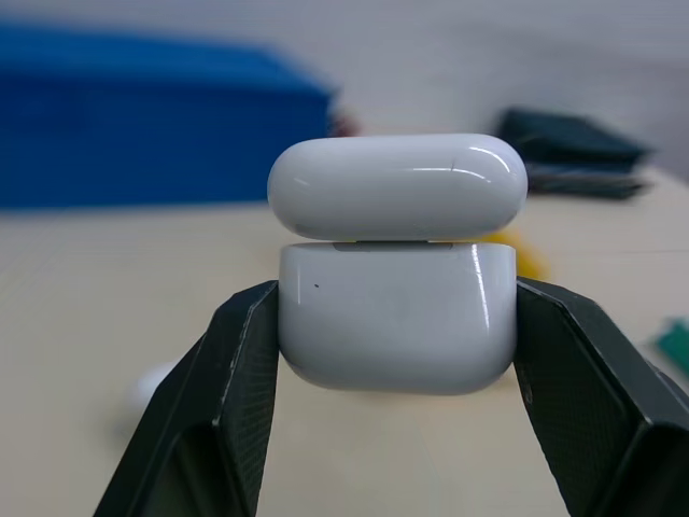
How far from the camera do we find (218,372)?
64 millimetres

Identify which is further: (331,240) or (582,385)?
(331,240)

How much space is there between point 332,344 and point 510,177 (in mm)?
47

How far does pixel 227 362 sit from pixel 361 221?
3.7 cm

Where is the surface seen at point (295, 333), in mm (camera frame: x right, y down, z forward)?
(-9, 15, 86)

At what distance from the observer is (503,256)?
0.087 m

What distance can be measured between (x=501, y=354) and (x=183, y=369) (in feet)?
0.187

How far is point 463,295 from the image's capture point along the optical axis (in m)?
0.083

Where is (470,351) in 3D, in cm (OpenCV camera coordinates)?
(2.5, 1.7, 8.0)

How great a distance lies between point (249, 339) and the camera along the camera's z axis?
0.237ft

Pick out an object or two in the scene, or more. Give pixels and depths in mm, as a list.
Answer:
- glossy white rounded case (394,264): 86 mm

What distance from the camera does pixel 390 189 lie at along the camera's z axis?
0.082 metres

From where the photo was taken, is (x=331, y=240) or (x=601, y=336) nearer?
(x=601, y=336)

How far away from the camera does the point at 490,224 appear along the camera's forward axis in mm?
82

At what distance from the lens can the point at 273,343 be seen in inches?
3.43

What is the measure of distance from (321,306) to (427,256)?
0.93 inches

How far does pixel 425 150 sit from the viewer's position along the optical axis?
8.2 cm
